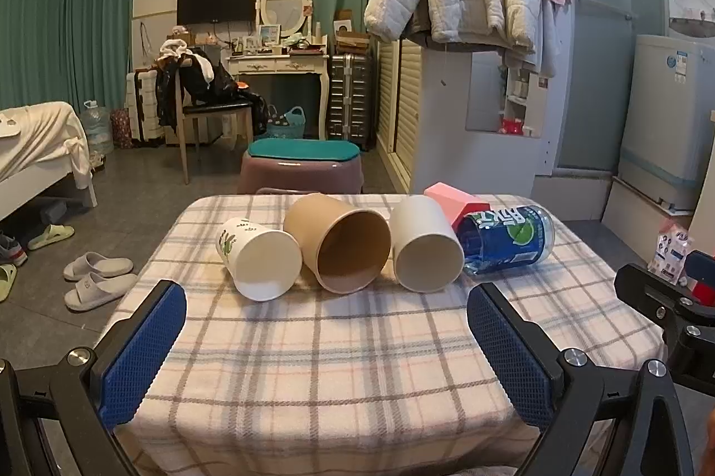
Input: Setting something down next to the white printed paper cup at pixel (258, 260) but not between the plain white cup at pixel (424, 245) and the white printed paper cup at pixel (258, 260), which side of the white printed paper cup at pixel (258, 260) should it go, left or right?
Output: left
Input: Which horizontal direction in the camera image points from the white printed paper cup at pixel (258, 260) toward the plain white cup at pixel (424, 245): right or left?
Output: right
